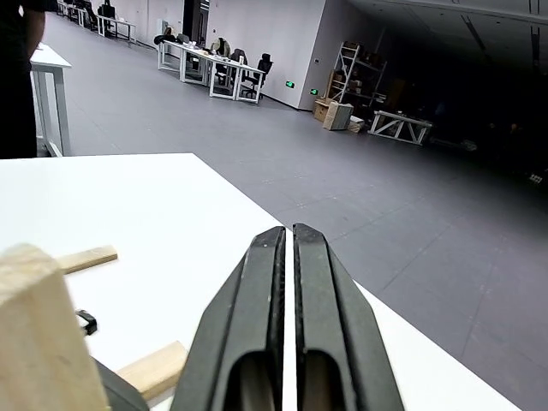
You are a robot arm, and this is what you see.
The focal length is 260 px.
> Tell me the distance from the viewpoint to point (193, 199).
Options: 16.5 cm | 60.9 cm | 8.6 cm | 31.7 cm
60.9 cm
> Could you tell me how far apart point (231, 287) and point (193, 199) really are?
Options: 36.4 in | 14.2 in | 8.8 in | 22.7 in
22.7 in
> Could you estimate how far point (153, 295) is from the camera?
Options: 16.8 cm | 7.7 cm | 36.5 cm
36.5 cm
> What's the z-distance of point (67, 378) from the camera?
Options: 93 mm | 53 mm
93 mm
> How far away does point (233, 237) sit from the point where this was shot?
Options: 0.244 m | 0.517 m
0.517 m
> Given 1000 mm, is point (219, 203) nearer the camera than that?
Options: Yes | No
Yes
